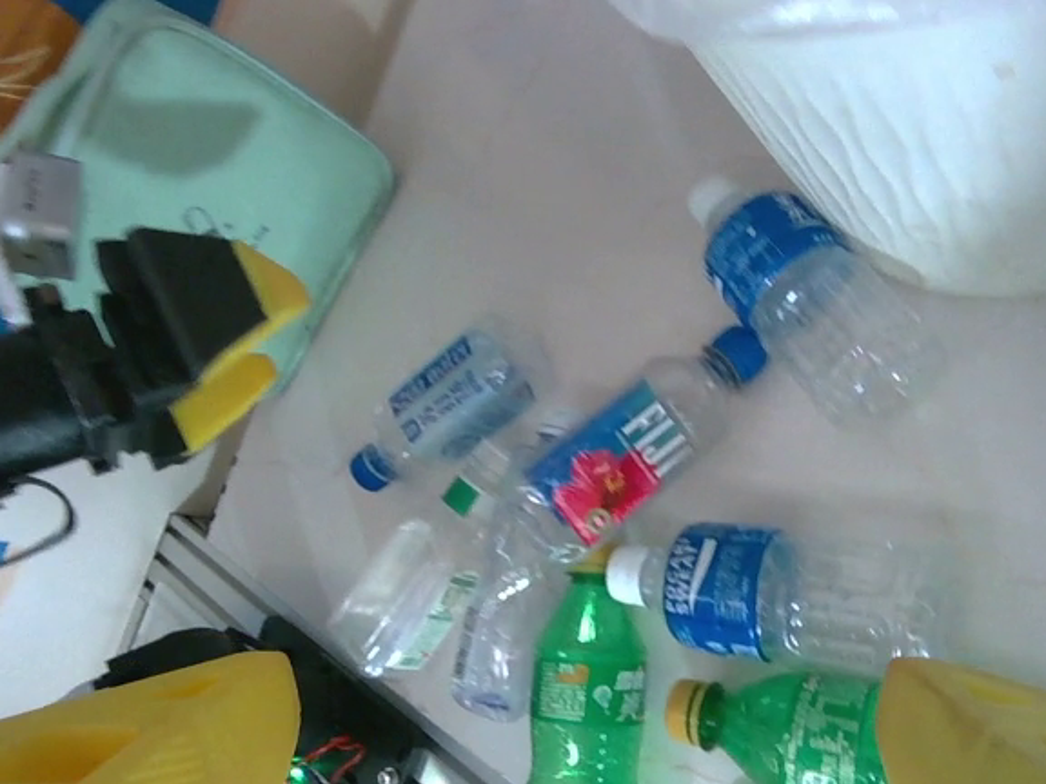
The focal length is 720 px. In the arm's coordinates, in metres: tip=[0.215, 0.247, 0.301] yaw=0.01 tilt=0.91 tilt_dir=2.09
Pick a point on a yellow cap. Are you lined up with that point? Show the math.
Yellow cap: pixel (683, 706)
Spot straight below the gripper: (920, 664)
Gap right in the image ≈ -0.100 m
Gap up in the image ≈ -0.020 m
Image right, in the arm's axes = (cos(yaw), sin(yaw)) = (cos(0.01), sin(0.01)) = (1.000, 0.010)
Image up, in the arm's axes = (-sin(yaw), cos(yaw)) = (-0.010, 1.000)
Move = gap right × image right + gap up × image up = -0.100 × (1.000, 0.010) + (-0.020) × (-0.010, 1.000) = (-0.100, -0.021) m
Target = tip + move = (0.215, 0.247) + (-0.100, -0.021) = (0.115, 0.226) m
Distance to move = √((-0.100)² + (-0.021)²) = 0.102 m
Lined up (within 0.02 m)? 0.102 ≥ 0.02, so no
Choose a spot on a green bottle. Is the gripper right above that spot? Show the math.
Green bottle: pixel (796, 730)
Spot straight below the gripper: (920, 664)
Gap right in the image ≈ -0.042 m
Gap up in the image ≈ -0.026 m
Image right, in the arm's axes = (cos(yaw), sin(yaw)) = (cos(0.01), sin(0.01)) = (1.000, 0.010)
Image up, in the arm's axes = (-sin(yaw), cos(yaw)) = (-0.010, 1.000)
Move = gap right × image right + gap up × image up = -0.042 × (1.000, 0.010) + (-0.026) × (-0.010, 1.000) = (-0.042, -0.026) m
Target = tip + move = (0.215, 0.247) + (-0.042, -0.026) = (0.173, 0.221) m
Distance to move = √((-0.042)² + (-0.026)²) = 0.049 m
Lined up (within 0.02 m)? 0.049 ≥ 0.02, so no
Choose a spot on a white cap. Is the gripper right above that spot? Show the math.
White cap: pixel (623, 572)
Spot straight below the gripper: (920, 664)
Gap right in the image ≈ -0.130 m
Gap up in the image ≈ 0.044 m
Image right, in the arm's axes = (cos(yaw), sin(yaw)) = (cos(0.01), sin(0.01)) = (1.000, 0.010)
Image up, in the arm's axes = (-sin(yaw), cos(yaw)) = (-0.010, 1.000)
Move = gap right × image right + gap up × image up = -0.130 × (1.000, 0.010) + 0.044 × (-0.010, 1.000) = (-0.130, 0.043) m
Target = tip + move = (0.215, 0.247) + (-0.130, 0.043) = (0.085, 0.290) m
Distance to move = √((-0.130)² + 0.043²) = 0.137 m
Lined up (within 0.02 m)? 0.137 ≥ 0.02, so no
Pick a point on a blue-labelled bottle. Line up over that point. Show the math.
Blue-labelled bottle: pixel (482, 382)
Spot straight below the gripper: (920, 664)
Gap right in the image ≈ -0.224 m
Gap up in the image ≈ 0.166 m
Image right, in the arm's axes = (cos(yaw), sin(yaw)) = (cos(0.01), sin(0.01)) = (1.000, 0.010)
Image up, in the arm's axes = (-sin(yaw), cos(yaw)) = (-0.010, 1.000)
Move = gap right × image right + gap up × image up = -0.224 × (1.000, 0.010) + 0.166 × (-0.010, 1.000) = (-0.226, 0.164) m
Target = tip + move = (0.215, 0.247) + (-0.226, 0.164) = (-0.011, 0.411) m
Distance to move = √((-0.226)² + 0.164²) = 0.279 m
Lined up before moving (within 0.02 m)? 0.279 ≥ 0.02, so no
